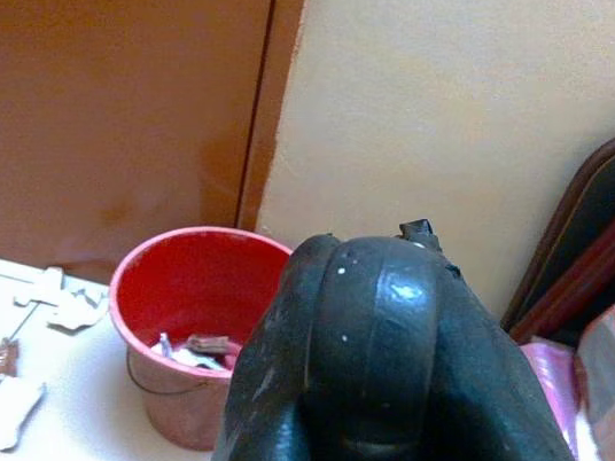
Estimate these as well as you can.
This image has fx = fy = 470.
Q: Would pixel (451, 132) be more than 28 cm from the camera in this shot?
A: yes
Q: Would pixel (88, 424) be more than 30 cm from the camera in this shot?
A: yes
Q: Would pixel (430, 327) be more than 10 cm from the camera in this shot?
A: no
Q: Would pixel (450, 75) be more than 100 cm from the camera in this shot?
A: no
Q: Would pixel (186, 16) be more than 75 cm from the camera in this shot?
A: no
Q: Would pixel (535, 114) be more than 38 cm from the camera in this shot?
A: yes
